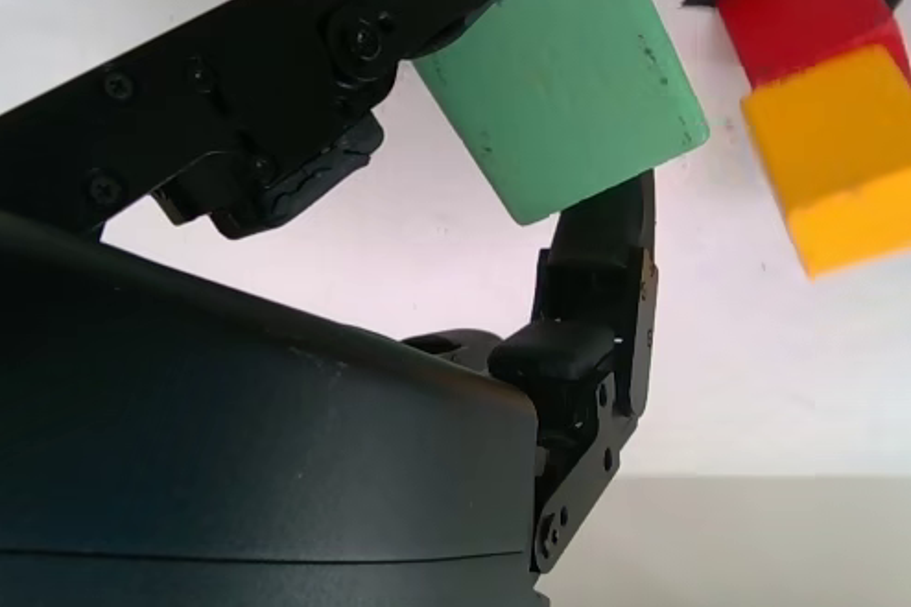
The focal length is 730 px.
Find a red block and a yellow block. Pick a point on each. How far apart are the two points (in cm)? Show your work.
Red block: at (812, 10), depth ≈ 23.8 cm
Yellow block: at (852, 150), depth ≈ 21.0 cm
Gap across the image ≈ 4.9 cm
Depth gap = 23.8 − 21.0 = 2.8 cm
Distance = √(gap across the image² + depth gap²) = √(4.9² + 2.8²) = 5.6 cm
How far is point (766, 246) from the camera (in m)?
0.40
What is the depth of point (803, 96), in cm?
22.7
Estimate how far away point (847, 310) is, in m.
0.47
